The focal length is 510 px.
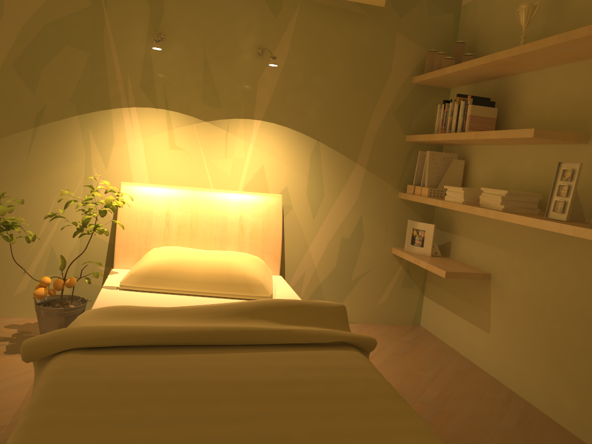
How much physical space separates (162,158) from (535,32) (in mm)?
2290

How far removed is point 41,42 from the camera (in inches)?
118

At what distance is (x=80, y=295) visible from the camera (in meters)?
3.24

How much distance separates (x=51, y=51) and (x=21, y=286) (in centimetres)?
143

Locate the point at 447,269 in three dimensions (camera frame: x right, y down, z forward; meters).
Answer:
(0.90, 0.28, 3.05)

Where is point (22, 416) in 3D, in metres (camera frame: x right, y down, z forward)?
(-0.72, 0.51, 1.34)

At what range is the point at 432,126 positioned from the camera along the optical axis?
11.9ft

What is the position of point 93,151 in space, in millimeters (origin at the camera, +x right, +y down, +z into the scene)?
(-1238, -430, 3142)

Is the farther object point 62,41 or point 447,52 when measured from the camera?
point 447,52

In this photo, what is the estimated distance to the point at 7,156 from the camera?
3036 mm

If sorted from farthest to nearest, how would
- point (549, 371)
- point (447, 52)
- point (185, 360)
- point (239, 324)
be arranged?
point (447, 52), point (549, 371), point (239, 324), point (185, 360)

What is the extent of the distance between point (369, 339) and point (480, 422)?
83 cm

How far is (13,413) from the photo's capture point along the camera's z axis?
82.0 inches

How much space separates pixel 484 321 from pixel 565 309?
656 millimetres

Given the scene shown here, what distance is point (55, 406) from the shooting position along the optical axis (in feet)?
4.41

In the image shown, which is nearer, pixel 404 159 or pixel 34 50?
pixel 34 50

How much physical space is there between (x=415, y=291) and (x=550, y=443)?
5.29 feet

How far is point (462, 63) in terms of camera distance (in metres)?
2.95

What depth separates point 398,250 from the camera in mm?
3602

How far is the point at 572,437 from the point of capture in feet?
7.68

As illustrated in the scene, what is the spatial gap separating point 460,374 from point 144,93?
8.29ft

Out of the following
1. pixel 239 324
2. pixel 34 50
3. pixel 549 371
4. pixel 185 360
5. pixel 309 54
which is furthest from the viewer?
pixel 309 54

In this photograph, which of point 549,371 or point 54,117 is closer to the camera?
point 549,371
